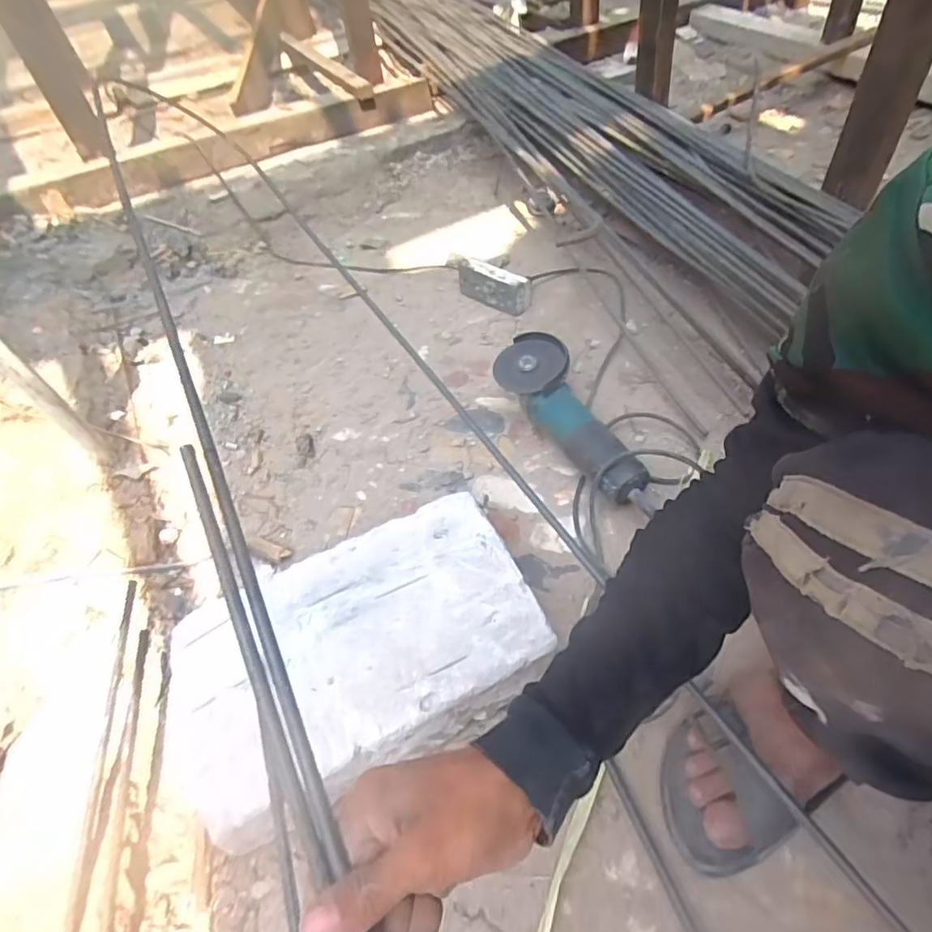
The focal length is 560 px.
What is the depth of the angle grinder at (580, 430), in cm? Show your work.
Endpoints: (512, 341), (644, 491)
Physical size ≈ 26.5 cm
Size in the image = √((644 − 512)² + (491 − 341)²) = 200 px
Depth = focal length × physical size / size in the image = 560 × 26.5 / 200 = 74.2 cm
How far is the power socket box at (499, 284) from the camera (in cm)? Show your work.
Endpoints: (457, 274), (531, 301)
Physical size ≈ 13.8 cm
Size in the image = √((531 − 457)² + (301 − 274)²) = 79 px
Depth = focal length × physical size / size in the image = 560 × 13.8 / 79 = 97.8 cm
